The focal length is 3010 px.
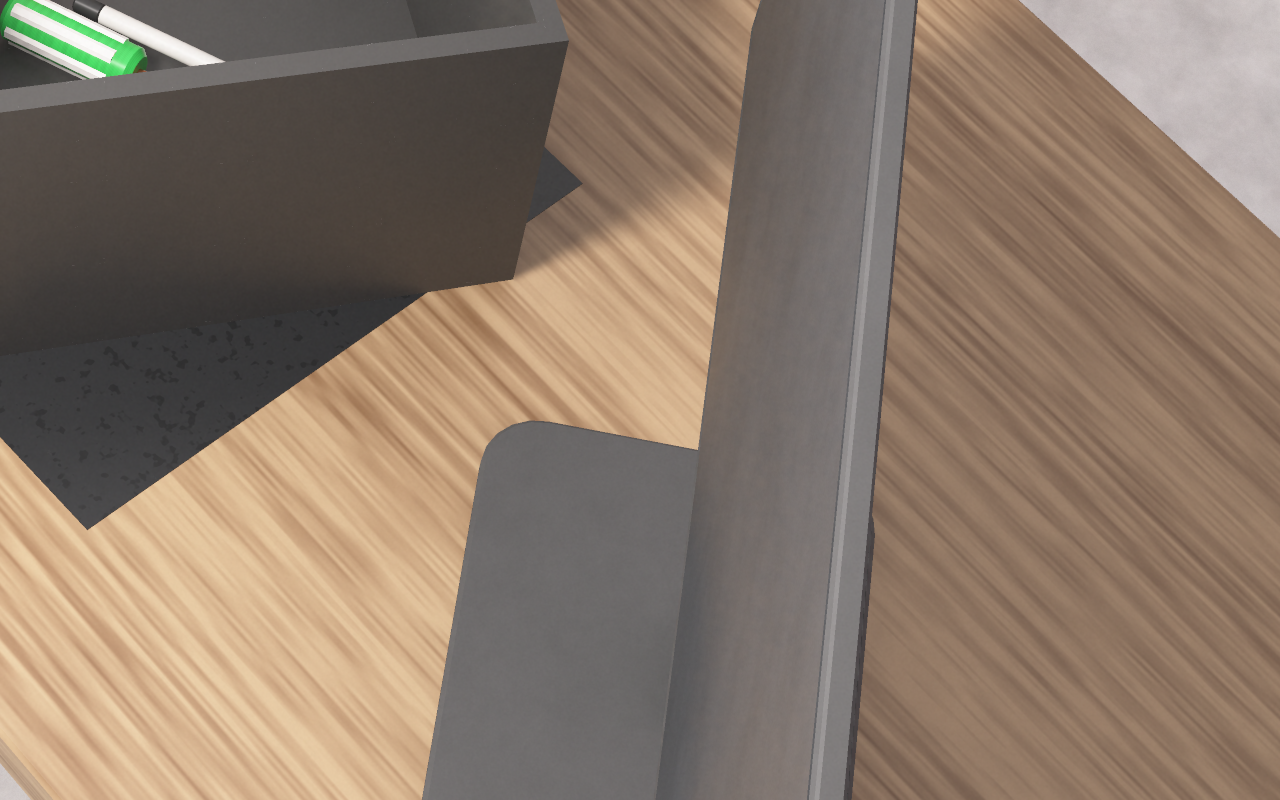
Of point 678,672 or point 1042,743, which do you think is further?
point 1042,743

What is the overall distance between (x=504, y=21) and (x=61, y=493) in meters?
0.265

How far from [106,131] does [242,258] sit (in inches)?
4.61

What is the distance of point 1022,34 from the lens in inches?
57.01

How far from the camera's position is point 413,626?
1.229 m

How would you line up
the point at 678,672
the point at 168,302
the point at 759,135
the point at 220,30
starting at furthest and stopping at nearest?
the point at 220,30, the point at 168,302, the point at 759,135, the point at 678,672

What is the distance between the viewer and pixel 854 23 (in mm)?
949

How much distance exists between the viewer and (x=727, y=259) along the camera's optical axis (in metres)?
1.212

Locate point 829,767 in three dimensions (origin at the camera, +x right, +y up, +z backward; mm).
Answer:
(47, -91, -744)

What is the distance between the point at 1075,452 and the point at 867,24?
45.0 centimetres

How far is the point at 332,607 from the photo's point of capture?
122.7cm

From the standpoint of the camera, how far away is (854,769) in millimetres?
1228

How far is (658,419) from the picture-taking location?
1300 millimetres

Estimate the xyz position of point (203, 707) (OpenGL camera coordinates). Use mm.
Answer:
(-173, -122, -1195)

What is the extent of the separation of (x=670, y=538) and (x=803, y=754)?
1.616 feet

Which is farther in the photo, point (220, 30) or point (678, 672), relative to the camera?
point (220, 30)

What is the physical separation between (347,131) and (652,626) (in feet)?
0.777

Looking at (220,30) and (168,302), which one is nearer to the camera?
(168,302)

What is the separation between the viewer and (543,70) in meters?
1.195

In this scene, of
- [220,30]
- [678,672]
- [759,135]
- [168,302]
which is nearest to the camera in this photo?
[678,672]

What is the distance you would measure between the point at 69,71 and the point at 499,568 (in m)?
0.306

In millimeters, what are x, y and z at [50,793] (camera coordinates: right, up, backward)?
(-228, -152, -1167)

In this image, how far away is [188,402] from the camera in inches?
49.82
